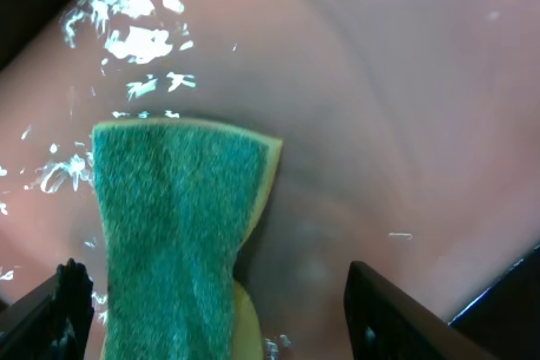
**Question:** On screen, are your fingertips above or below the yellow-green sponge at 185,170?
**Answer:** Below.

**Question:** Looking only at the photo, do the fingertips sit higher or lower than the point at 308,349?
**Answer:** Higher.

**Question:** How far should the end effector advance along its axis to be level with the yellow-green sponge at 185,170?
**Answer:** 0.032 m.

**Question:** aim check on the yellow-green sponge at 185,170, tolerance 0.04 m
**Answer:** Yes.

